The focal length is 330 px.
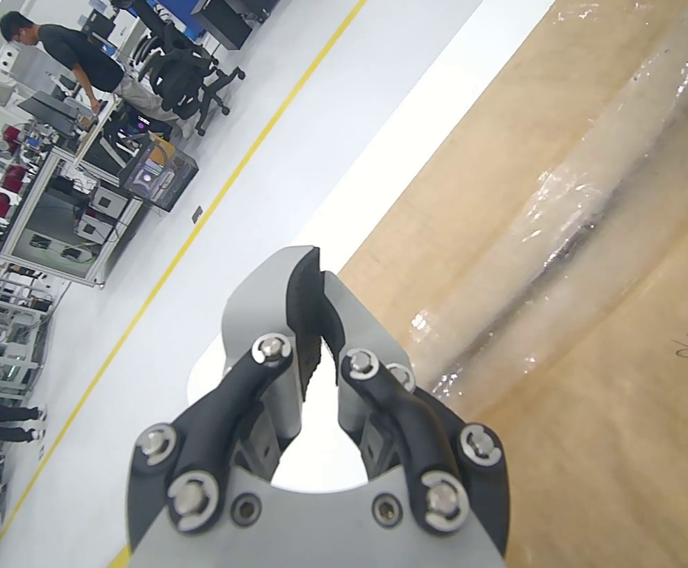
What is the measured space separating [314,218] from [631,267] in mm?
456

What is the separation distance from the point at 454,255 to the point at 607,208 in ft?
0.259

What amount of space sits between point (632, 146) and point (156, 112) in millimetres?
3432

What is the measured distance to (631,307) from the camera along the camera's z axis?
149 mm

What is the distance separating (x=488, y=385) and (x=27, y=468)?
4.519m

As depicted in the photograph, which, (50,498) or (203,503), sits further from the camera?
(50,498)

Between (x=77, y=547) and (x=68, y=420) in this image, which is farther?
(x=68, y=420)

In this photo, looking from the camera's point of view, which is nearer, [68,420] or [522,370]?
[522,370]

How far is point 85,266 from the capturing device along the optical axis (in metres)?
2.991

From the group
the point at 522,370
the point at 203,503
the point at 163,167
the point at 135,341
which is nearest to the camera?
the point at 203,503

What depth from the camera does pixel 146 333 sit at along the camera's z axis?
2.202m

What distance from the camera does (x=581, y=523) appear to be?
0.134m

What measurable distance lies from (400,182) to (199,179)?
252.0 cm

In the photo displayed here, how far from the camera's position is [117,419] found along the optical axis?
203.0cm

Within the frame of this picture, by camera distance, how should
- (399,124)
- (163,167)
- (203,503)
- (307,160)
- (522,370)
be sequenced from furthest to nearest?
(163,167) → (307,160) → (399,124) → (522,370) → (203,503)

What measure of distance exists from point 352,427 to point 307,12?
3249 mm

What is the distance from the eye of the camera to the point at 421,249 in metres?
0.226

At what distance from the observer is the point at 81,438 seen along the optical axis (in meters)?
2.290

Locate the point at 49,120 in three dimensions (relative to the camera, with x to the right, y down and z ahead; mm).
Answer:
(-2232, -1241, 2232)

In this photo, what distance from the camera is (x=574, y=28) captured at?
207mm

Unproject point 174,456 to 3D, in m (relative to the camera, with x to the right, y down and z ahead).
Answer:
(-0.036, 0.036, 0.067)

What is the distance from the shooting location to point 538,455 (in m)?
0.151

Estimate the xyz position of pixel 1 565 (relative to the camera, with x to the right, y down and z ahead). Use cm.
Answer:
(-324.1, 269.5, 260.6)
